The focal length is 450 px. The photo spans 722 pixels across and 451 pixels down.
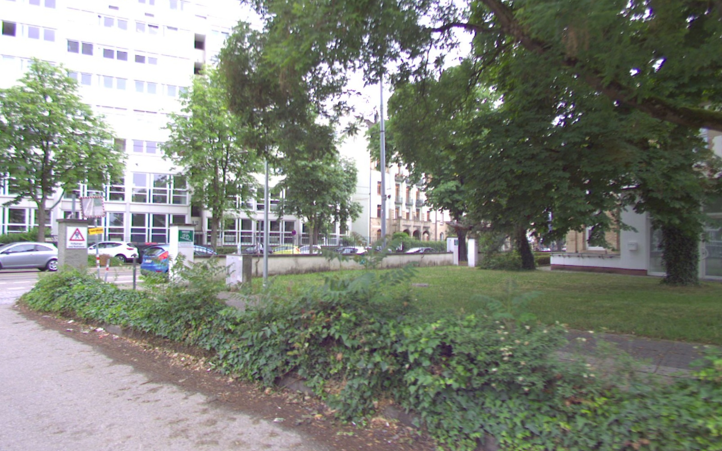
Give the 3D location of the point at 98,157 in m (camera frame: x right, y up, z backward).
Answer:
(-16.11, 4.08, -26.60)

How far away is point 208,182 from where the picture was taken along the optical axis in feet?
135

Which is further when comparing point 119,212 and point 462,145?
point 119,212

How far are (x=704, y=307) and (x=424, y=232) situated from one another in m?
68.7

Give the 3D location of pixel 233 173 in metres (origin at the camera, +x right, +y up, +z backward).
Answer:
(-11.37, 4.46, -39.19)

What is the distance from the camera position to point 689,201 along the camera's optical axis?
11.2m

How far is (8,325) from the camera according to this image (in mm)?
7140

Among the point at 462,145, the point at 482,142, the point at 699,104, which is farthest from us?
the point at 462,145

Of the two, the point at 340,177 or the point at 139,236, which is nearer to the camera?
the point at 340,177

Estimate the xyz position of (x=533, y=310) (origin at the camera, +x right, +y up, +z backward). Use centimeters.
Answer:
(292, -141, -783)

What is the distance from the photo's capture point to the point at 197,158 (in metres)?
34.2

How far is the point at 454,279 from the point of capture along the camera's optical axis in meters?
15.9

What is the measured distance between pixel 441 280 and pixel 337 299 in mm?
6875

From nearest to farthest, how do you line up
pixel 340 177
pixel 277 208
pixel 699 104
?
pixel 699 104
pixel 340 177
pixel 277 208

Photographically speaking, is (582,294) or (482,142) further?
(482,142)

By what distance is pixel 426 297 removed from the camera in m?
9.69

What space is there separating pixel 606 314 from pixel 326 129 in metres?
5.36

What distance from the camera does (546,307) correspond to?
27.5 feet

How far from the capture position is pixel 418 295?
10.1 meters

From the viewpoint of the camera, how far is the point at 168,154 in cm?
3867

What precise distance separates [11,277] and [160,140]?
84.8ft

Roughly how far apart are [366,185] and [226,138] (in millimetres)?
31552

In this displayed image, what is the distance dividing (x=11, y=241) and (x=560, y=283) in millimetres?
34961
